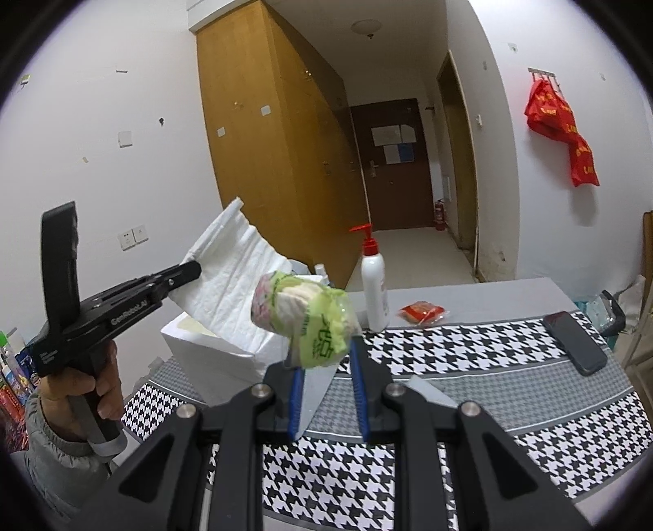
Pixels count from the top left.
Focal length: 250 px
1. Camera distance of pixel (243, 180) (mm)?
1494 millimetres
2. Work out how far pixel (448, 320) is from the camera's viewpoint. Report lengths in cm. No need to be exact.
44 centimetres
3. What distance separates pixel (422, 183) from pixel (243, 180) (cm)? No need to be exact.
288 centimetres
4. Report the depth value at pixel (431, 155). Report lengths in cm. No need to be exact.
319 centimetres
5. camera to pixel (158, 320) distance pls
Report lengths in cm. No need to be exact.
110 centimetres
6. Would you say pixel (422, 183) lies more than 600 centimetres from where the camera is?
no
